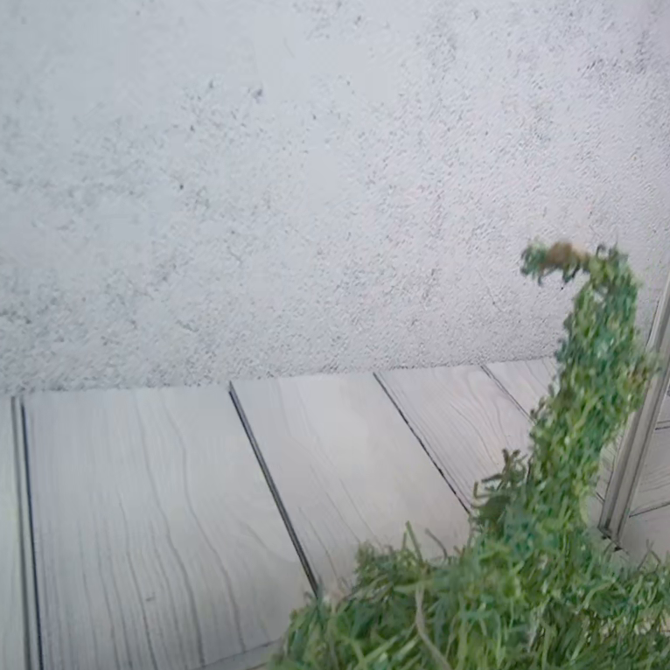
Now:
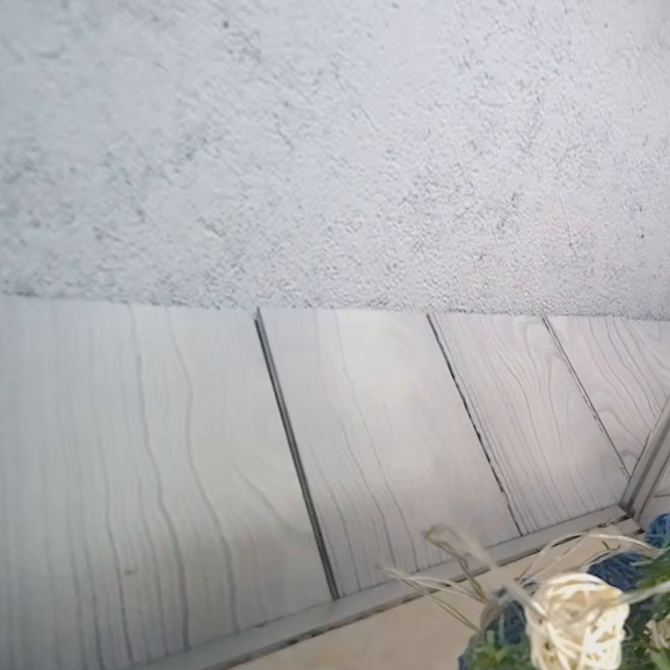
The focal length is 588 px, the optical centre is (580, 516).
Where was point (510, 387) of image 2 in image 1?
[462, 426]
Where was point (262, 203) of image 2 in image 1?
[225, 304]
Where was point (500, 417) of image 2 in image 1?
[457, 453]
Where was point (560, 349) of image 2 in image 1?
[504, 389]
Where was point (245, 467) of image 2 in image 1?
[233, 508]
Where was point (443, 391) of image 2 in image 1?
[398, 434]
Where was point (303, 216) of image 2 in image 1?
[258, 309]
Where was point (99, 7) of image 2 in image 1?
[93, 193]
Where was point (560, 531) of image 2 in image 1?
hidden
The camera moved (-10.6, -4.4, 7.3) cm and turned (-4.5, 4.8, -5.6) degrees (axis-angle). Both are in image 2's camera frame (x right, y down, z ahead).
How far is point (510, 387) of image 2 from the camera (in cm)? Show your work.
Match in image 1: (462, 426)
Lens distortion: small, but non-square pixels can throw off triangulation
Depth by eye ~ 54.7 cm
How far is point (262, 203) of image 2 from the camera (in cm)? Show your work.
Match in image 1: (225, 304)
Lens distortion: small, but non-square pixels can throw off triangulation
Depth by eye ~ 32.6 cm
